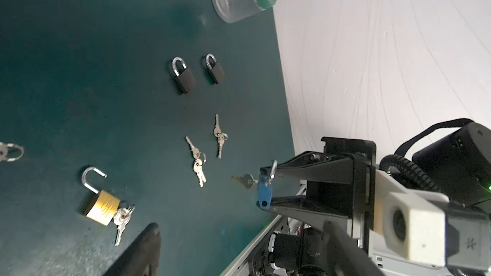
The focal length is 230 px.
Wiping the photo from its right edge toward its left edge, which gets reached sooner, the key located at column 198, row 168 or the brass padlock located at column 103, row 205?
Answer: the key
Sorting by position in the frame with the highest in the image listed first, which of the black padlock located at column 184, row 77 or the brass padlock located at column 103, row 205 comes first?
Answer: the black padlock
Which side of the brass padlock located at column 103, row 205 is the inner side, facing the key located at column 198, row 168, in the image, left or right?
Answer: right
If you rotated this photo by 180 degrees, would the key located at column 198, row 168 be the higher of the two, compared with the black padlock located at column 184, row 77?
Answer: yes
